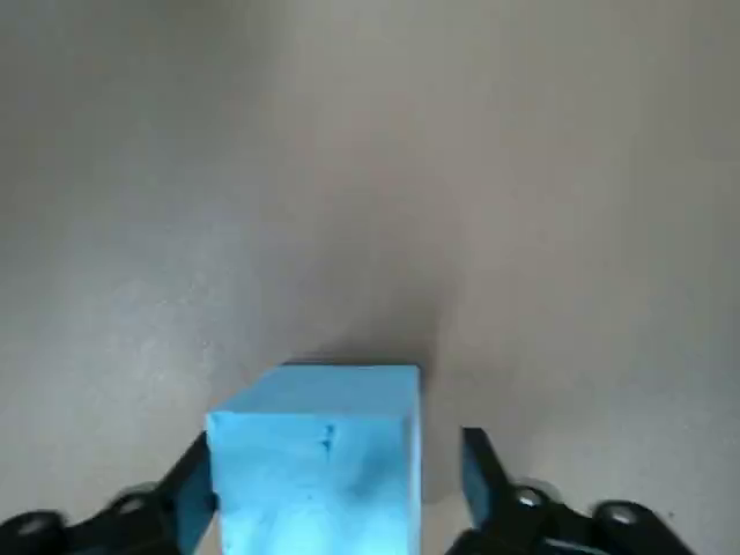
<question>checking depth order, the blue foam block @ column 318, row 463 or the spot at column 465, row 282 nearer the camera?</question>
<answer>the blue foam block @ column 318, row 463</answer>
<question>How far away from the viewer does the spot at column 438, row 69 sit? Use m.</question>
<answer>0.171m</answer>
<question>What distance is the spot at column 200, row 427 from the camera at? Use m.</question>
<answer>0.196m</answer>
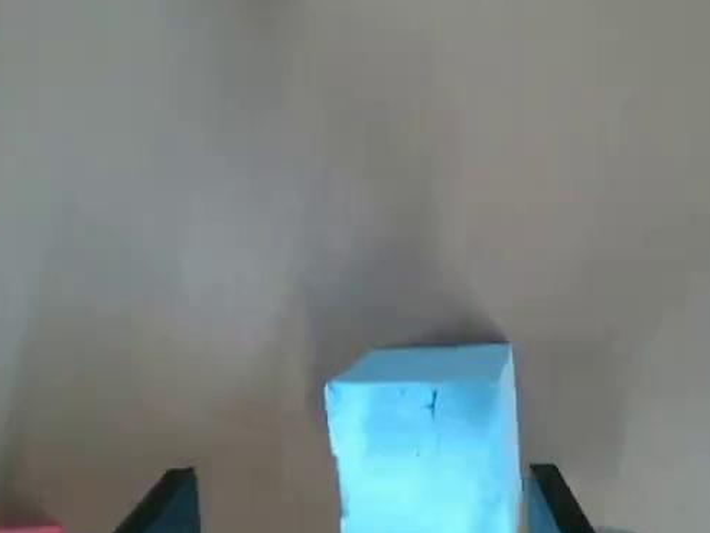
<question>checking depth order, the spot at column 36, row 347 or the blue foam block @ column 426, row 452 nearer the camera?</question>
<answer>the blue foam block @ column 426, row 452</answer>
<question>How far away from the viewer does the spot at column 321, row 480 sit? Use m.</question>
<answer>0.259m</answer>
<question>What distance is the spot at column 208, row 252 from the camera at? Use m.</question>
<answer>0.269m</answer>
